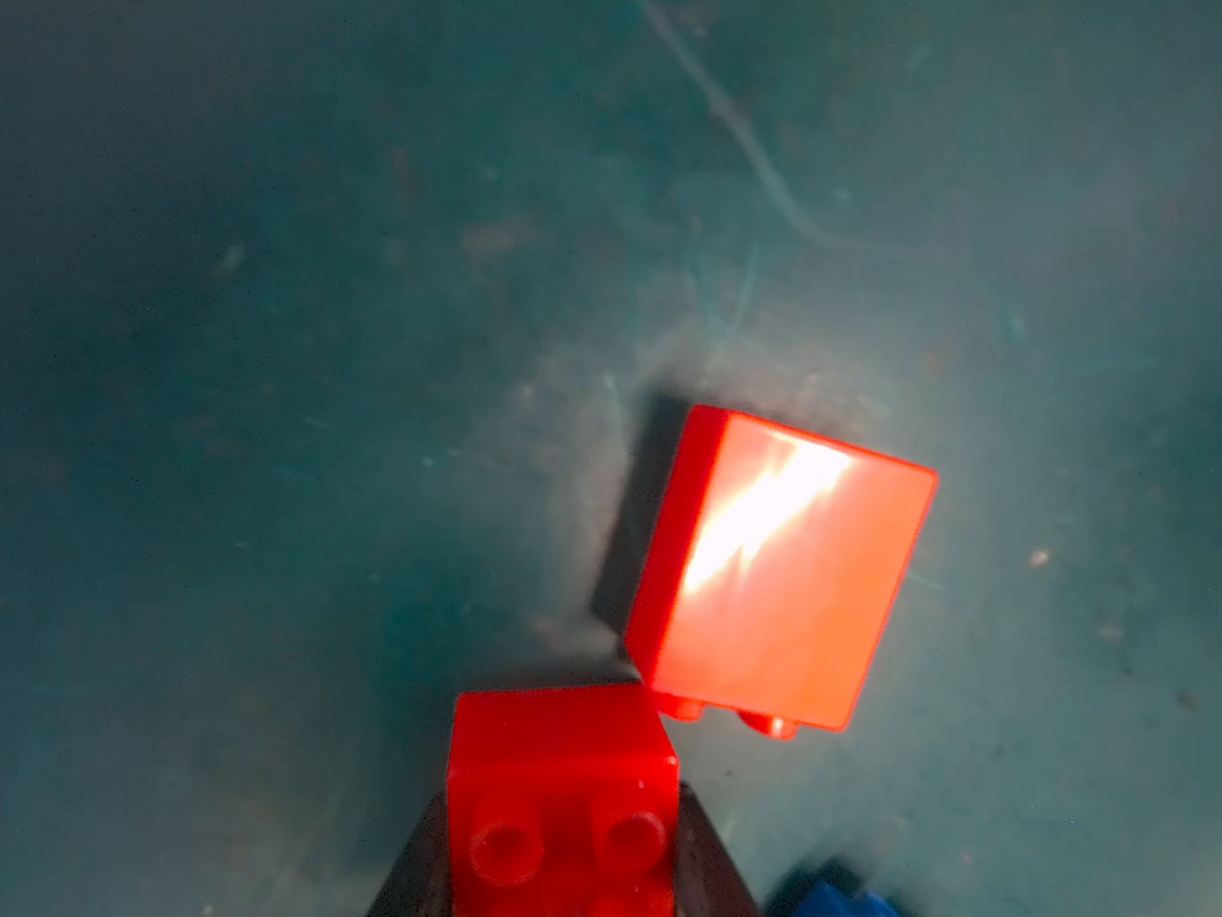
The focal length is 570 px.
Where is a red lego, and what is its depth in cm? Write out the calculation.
Location: (565, 766)
Edge pixels: (448, 812), (677, 812)
Span in pixels = 677 - 448 = 229 px
Actual span ≈ 3.1 cm
Depth = focal length × actual span / span in pixels = 570 × 3.1 / 229 = 7.7 cm
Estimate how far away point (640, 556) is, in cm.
9.3
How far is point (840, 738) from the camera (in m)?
0.104
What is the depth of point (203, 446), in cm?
8.3
